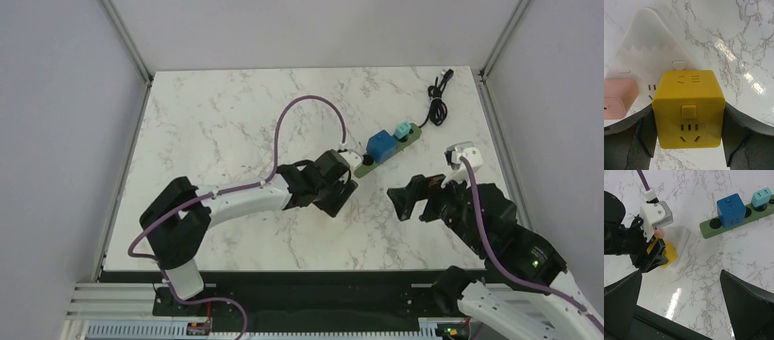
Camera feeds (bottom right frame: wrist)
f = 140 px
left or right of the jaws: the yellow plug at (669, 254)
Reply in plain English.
For the yellow plug at (669, 254), it's left.
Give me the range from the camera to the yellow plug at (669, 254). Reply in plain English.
Looks like 0.372 meters.
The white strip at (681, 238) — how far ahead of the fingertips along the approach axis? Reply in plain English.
Around 0.228 meters to go.
